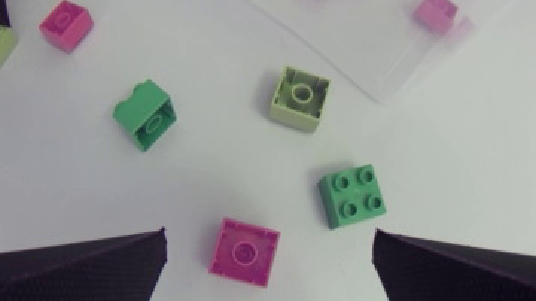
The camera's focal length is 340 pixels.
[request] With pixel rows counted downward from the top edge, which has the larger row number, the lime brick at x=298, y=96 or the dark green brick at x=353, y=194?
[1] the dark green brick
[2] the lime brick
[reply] [1] the dark green brick
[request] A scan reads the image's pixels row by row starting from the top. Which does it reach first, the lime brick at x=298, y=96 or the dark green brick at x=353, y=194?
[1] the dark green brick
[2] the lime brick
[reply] [2] the lime brick
